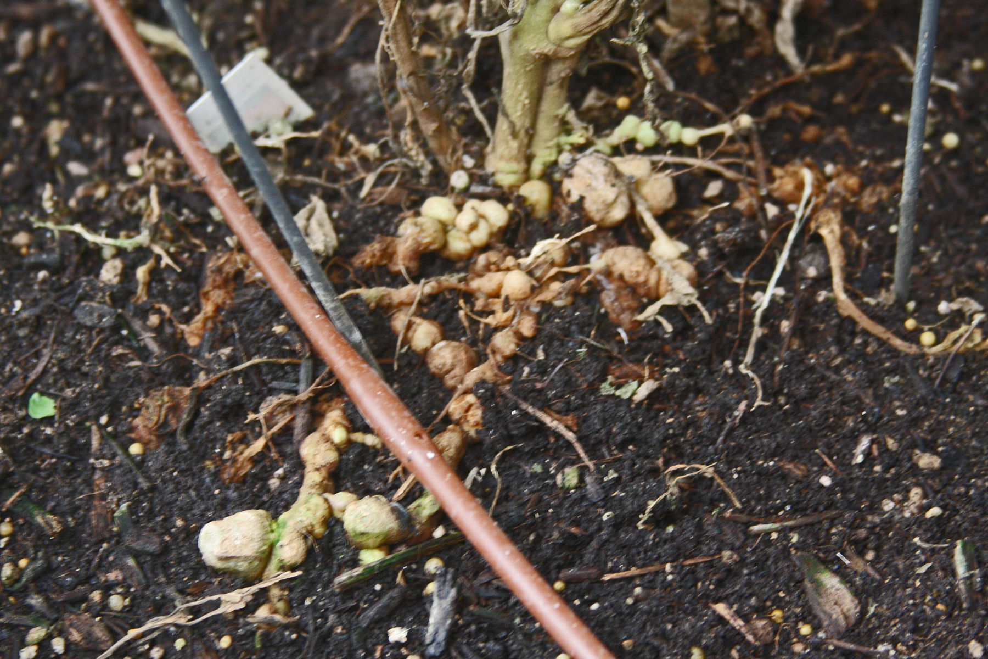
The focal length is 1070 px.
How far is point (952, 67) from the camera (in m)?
0.500
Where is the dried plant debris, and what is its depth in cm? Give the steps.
Position in the image: (213, 295)
Endpoints: (191, 345), (232, 252)
Size in the image = √((232 - 191)² + (345 - 252)²) = 102 px
Actual size ≈ 4.1 cm
Distance from the camera = focal length × actual size / size in the image = 1070 × 4.1 / 102 = 43.0 cm
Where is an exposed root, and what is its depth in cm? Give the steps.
Position in the image: (836, 270)
Endpoints: (816, 214), (905, 353)
Size in the image = √((905 - 816)² + (353 - 214)²) = 165 px
Actual size ≈ 6.6 cm
Distance from the camera = focal length × actual size / size in the image = 1070 × 6.6 / 165 = 42.8 cm
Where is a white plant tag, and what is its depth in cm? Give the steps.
Position in the image: (248, 102)
Endpoints: (192, 123), (291, 88)
Size in the image = √((291 - 192)² + (123 - 88)²) = 105 px
Actual size ≈ 4.6 cm
Distance from the camera = focal length × actual size / size in the image = 1070 × 4.6 / 105 = 46.9 cm
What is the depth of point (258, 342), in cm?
41.5
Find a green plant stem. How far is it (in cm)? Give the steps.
Position in the image: (395, 560)
Endpoints: (333, 585), (462, 535)
Size in the image = √((462 - 333)² + (585 - 535)²) = 138 px
Actual size ≈ 4.9 cm
Distance from the camera = focal length × actual size / size in the image = 1070 × 4.9 / 138 = 38.0 cm
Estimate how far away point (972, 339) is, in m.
0.413
